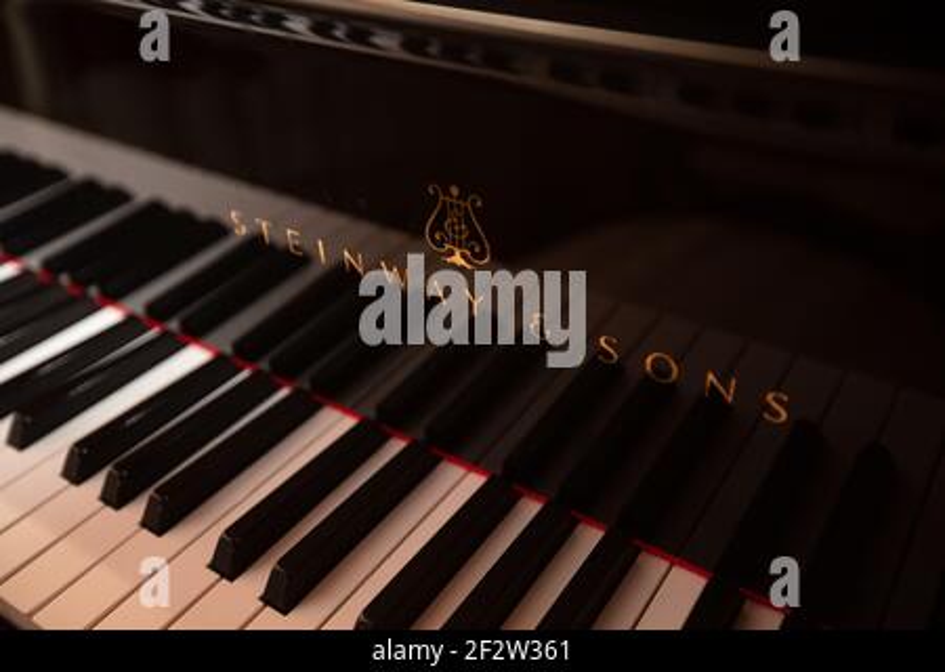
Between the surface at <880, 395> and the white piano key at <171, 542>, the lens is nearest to the surface at <880, 395>.
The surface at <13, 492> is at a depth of 602 millimeters.
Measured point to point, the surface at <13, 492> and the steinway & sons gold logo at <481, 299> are 224 millimeters apart.
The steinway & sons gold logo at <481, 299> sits 536 millimeters from the camera.
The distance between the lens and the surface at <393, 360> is 590 millimeters.
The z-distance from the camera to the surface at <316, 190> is 556 millimeters.
